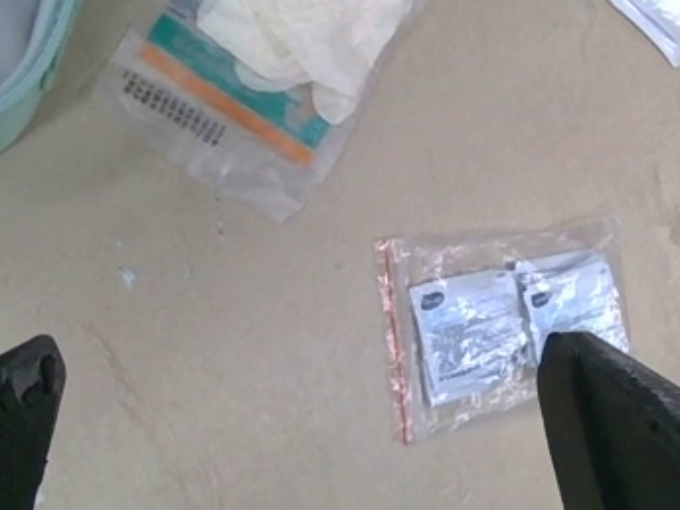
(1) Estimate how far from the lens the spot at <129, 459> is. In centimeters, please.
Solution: About 32.9 cm.
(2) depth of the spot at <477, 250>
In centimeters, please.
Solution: I'd say 38.5 cm.
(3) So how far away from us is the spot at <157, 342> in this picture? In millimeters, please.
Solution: Roughly 332 mm from the viewpoint.
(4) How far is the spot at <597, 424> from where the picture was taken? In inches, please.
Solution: Maybe 5.3 in.
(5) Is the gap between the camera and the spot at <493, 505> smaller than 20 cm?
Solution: nope
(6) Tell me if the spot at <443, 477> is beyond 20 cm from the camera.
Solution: yep
